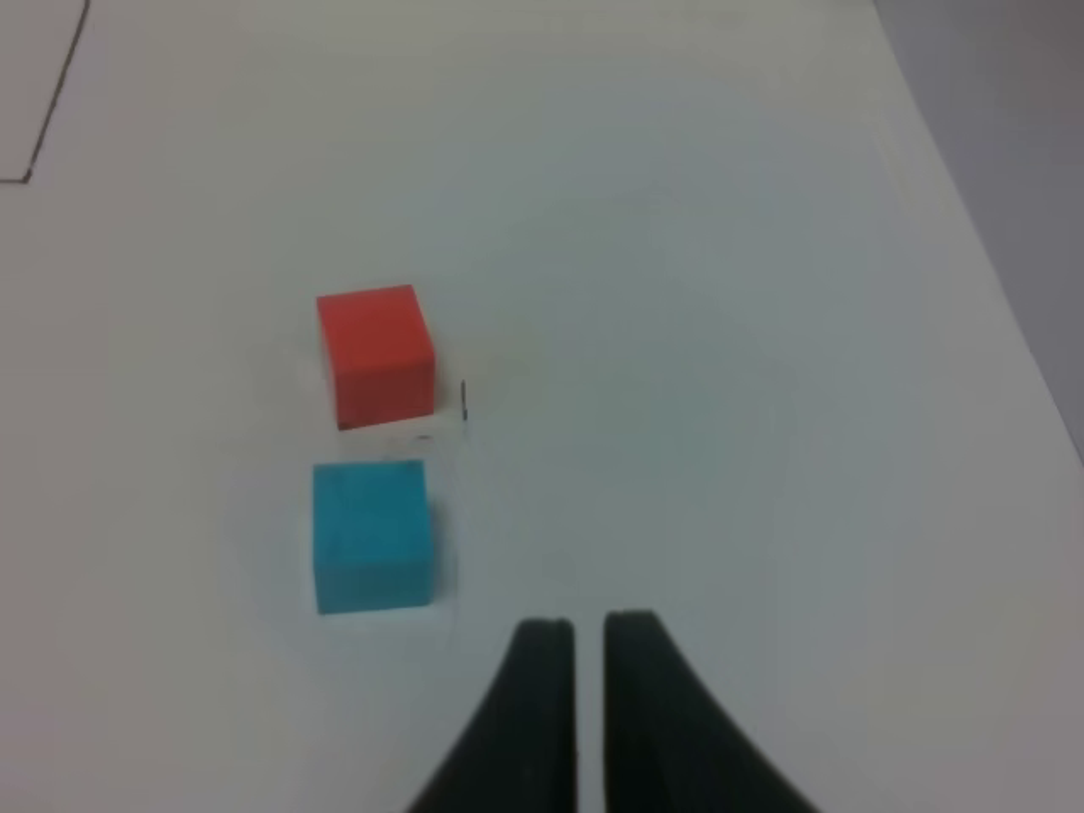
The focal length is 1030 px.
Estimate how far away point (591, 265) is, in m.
0.507
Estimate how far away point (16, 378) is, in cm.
42.1
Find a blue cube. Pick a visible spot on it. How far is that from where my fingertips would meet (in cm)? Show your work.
Where the fingertips would meet: at (567, 665), depth ≈ 12.0 cm
Blue cube: at (375, 558), depth ≈ 35.5 cm
Ahead = object depth − fingertip depth = 35.5 − 12.0 = 23.5 cm
Right of the fingertips ≈ -6.1 cm
Down from the fingertips ≈ 2.2 cm
Total distance = √(ahead² + right² + down²) = √(23.5² + (-6.1)² + 2.2²) = 24.4 cm
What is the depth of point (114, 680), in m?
0.351
